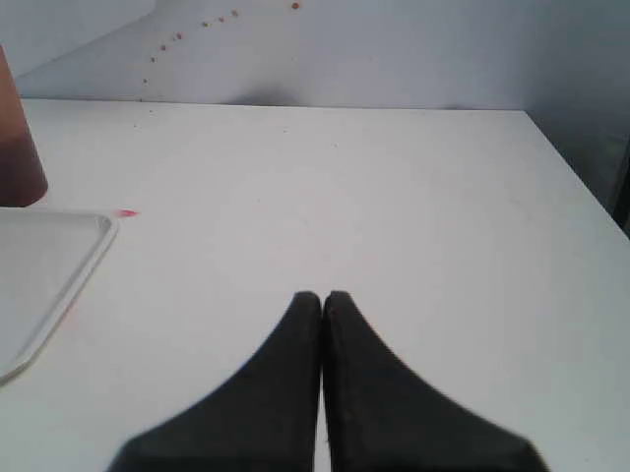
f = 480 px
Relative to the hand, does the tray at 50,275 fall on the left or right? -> left
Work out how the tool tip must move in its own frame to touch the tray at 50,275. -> left 212 mm, down 110 mm and forward 255 mm
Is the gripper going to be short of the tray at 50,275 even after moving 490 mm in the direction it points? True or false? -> false
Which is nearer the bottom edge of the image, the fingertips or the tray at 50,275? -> the fingertips
